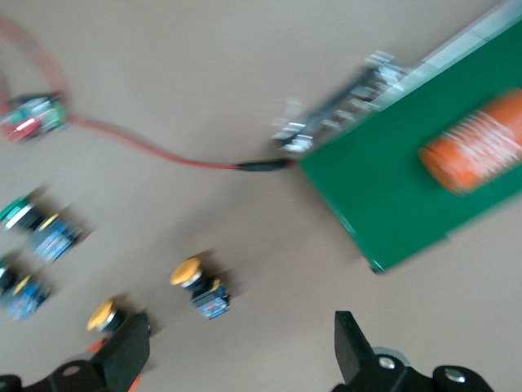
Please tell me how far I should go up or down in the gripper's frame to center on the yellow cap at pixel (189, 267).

down by 4.0 cm

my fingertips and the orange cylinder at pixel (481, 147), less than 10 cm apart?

no

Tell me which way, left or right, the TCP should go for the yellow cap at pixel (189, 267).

left

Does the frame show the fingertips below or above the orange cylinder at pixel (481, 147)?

below

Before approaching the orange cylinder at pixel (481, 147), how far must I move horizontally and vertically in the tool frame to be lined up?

right by 19.1 cm; up by 9.7 cm

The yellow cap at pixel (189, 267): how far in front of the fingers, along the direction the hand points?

21.8 cm

